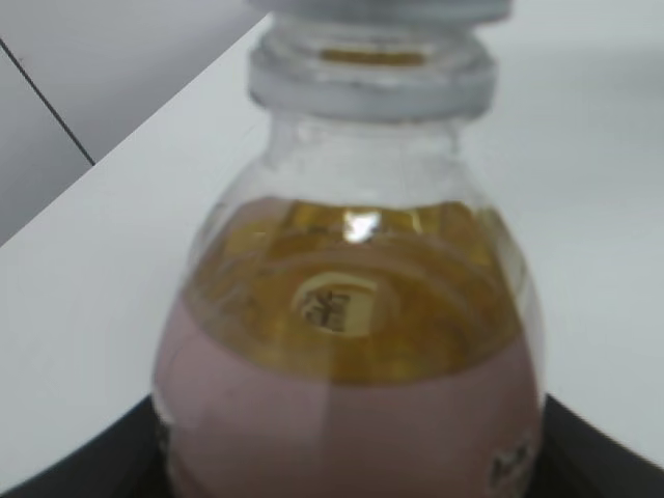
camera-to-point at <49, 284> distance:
0.359m
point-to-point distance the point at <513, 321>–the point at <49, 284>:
0.306m
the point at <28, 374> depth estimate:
0.304m
